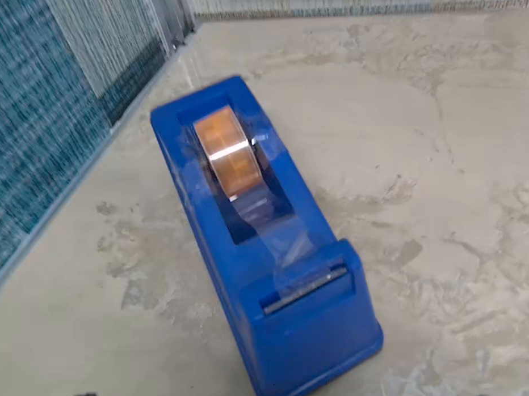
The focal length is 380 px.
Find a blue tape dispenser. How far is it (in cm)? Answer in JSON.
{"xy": [270, 254], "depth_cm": 16.1}
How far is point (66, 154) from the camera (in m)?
0.358
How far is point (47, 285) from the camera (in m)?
0.236
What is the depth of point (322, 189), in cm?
25.2
